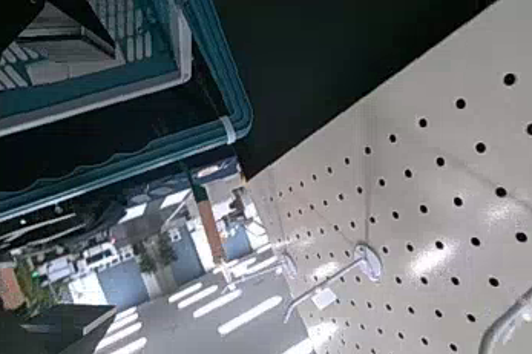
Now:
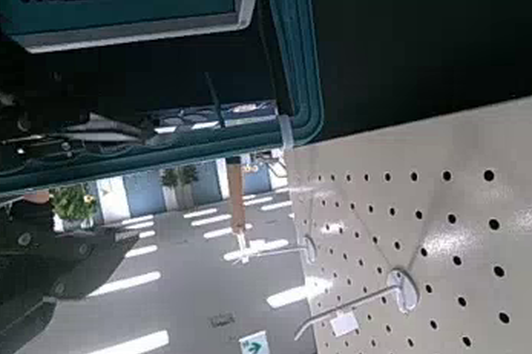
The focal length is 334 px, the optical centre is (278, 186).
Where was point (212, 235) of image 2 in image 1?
[202, 312]
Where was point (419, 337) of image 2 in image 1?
[393, 299]
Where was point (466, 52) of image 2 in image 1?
[355, 59]
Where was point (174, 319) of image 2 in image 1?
out of view
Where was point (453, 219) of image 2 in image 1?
[383, 183]
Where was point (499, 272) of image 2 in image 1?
[423, 209]
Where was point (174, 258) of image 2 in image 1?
[167, 346]
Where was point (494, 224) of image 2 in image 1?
[408, 173]
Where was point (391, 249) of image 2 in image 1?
[349, 229]
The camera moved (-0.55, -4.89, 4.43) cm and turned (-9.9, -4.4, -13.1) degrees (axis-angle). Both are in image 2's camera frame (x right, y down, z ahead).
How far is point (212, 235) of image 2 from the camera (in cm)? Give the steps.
Same point in image 1: (202, 312)
Lens distortion: small
Without the rotation = (202, 312) rotated by (9.9, 4.4, 13.1) degrees = (213, 232)
Shift in y = 232 - 235 = -3 px, too small to triangulate
Estimated depth ~ 457.9 cm
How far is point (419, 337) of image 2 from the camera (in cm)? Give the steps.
Same point in image 1: (393, 299)
Lens distortion: small
Without the rotation = (393, 299) rotated by (9.9, 4.4, 13.1) degrees = (394, 265)
Shift in y = 265 - 337 = -72 px
Pixels from centre = 265 - 186 = 79 px
Depth = (focal length * move down - pixels from centre * move ahead) / shift = (334 * (-4.89) - 79 * 4.43) / (-72) = (-1633.26 - 349.97) / (-72) = -1983.23 / (-72) = 27.5 cm
